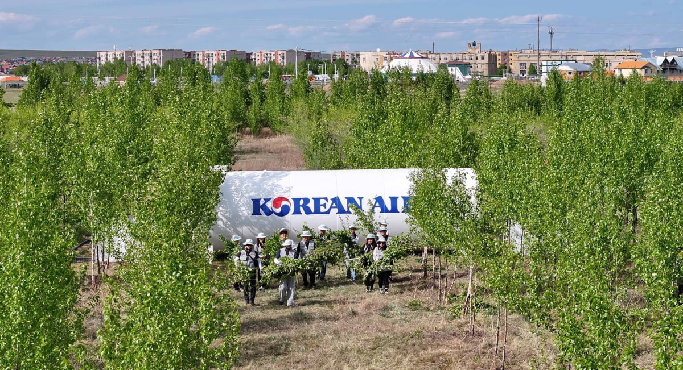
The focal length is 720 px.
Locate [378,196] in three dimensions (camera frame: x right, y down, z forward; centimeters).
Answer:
(144, 45, 2811)

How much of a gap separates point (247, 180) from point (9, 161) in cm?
861

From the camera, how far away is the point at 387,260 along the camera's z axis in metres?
22.8

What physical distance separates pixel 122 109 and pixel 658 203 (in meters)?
22.4

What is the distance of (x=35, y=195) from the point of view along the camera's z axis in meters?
15.6

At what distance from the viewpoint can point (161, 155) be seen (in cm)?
2380

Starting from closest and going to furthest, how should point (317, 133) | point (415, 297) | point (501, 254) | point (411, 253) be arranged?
point (501, 254) → point (415, 297) → point (411, 253) → point (317, 133)

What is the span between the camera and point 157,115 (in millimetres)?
39531

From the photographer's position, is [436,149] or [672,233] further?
[436,149]

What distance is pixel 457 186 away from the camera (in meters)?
21.5

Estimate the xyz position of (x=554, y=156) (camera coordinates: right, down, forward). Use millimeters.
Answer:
(7242, -969, 24453)

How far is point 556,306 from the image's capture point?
48.5 feet

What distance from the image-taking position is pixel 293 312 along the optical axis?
21922 mm

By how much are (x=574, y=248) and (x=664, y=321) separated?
2.52m

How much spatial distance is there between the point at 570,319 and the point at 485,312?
8011 mm

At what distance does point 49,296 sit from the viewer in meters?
13.5

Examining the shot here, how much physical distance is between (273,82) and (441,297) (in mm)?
51284

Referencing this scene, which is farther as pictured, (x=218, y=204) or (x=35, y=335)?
(x=218, y=204)

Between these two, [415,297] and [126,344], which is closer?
[126,344]

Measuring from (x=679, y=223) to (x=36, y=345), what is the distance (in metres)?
13.9

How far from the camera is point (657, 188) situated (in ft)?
57.0

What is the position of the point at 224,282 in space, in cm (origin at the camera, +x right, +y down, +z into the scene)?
(-240, 200, 1473)

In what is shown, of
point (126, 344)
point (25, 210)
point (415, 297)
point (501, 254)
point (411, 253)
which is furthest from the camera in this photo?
point (411, 253)
